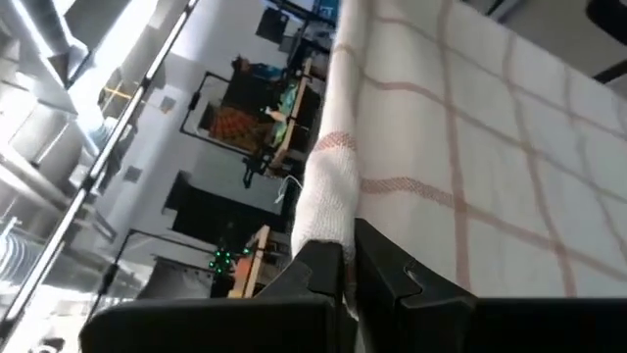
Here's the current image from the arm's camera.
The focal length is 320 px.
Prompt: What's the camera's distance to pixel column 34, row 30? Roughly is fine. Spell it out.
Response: two hundred fifty-eight centimetres

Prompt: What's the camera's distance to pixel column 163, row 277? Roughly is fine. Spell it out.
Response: three hundred thirty-four centimetres

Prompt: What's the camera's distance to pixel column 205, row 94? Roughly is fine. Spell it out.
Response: three hundred ninety-seven centimetres

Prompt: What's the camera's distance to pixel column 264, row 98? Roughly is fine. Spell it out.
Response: three hundred eighty-five centimetres

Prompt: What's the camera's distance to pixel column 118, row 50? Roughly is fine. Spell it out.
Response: three hundred fifty-four centimetres

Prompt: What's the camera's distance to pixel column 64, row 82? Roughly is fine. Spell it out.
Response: three hundred seven centimetres

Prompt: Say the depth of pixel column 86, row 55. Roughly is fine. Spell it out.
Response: three hundred twenty-five centimetres

